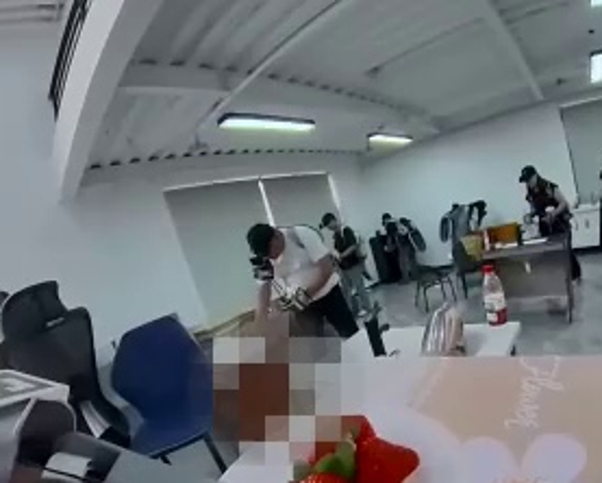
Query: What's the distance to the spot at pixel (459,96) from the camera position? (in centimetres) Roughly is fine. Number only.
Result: 428
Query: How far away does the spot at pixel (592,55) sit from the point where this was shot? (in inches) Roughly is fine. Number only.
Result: 104
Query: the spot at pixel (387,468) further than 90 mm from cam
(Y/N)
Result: Y
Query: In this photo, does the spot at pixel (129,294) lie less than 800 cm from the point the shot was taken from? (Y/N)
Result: Y
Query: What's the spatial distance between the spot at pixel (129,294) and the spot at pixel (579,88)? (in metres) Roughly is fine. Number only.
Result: 6.50
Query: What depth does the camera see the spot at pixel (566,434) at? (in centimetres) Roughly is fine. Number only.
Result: 21
